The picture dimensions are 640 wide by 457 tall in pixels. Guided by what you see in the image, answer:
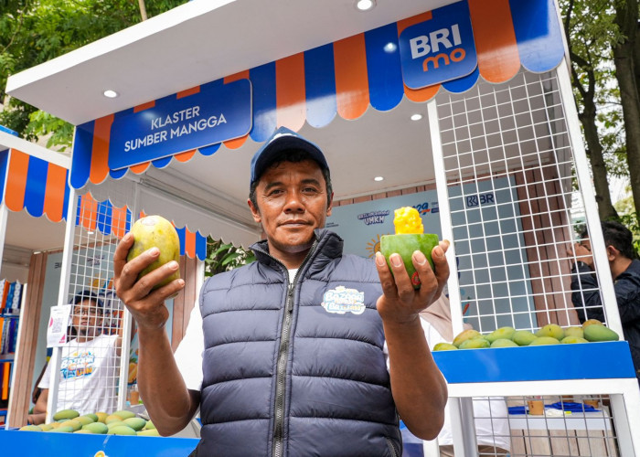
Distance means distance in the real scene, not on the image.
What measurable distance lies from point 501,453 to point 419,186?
3.67m

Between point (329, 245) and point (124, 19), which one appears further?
point (124, 19)

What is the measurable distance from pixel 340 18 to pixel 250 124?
3.40 ft

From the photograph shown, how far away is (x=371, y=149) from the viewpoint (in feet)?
15.7

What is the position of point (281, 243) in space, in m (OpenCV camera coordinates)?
(-0.13, 0.05, 1.49)

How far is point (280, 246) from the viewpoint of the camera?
151 centimetres

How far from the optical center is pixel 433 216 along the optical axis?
5496 mm

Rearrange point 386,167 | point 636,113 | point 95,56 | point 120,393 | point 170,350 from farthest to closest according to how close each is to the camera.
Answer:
point 636,113, point 386,167, point 120,393, point 95,56, point 170,350

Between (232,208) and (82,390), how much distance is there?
303 centimetres

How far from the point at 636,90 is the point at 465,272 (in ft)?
16.9

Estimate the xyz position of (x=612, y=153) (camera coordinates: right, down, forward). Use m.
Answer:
(7.05, -1.82, 10.55)

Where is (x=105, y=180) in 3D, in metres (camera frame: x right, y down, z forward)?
(-2.17, -0.49, 4.43)

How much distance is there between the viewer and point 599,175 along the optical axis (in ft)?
25.0

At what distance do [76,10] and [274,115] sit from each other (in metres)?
6.56

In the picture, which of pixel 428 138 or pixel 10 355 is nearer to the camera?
pixel 428 138

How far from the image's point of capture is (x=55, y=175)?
5.08 metres

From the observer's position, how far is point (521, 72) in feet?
10.4

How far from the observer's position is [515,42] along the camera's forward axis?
271 cm

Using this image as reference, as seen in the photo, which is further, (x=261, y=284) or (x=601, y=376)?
(x=601, y=376)

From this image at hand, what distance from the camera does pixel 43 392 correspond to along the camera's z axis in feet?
15.3

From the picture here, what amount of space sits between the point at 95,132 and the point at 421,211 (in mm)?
3770

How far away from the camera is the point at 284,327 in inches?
51.9

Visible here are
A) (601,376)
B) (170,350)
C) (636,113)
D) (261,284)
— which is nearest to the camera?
(170,350)
